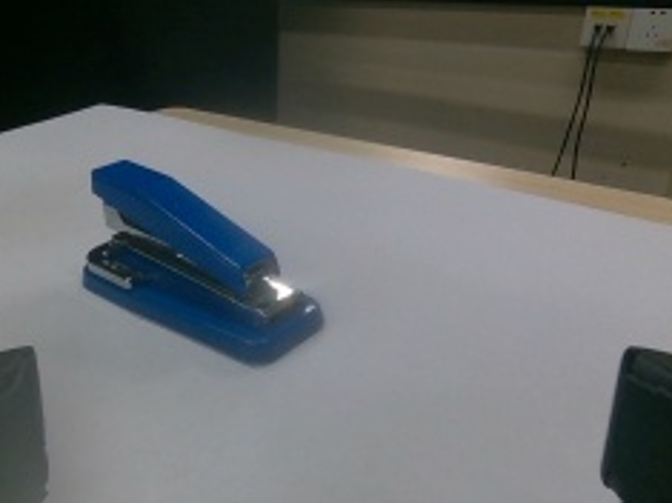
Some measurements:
The stapler at column 184, row 267 is approximately 5.6 cm in width.
In camera coordinates, the stapler at column 184, row 267 has a depth of 29.7 cm.
